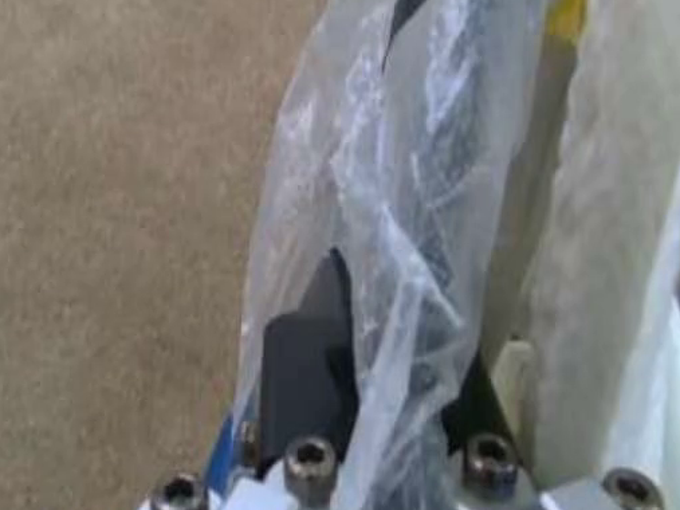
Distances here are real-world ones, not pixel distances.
Question: Judging from the image, how far is point [35, 101] from point [57, 27]?
Answer: 58 mm.

Question: Which of these is closer to the viewer: point [196, 396] or point [243, 144]?
Answer: Point [196, 396].

Question: Point [23, 317] nearer to the lens than point [35, 101]? Yes or no?
Answer: Yes.

Question: Point [99, 483] closer than point [57, 27]? Yes or no?
Answer: Yes.

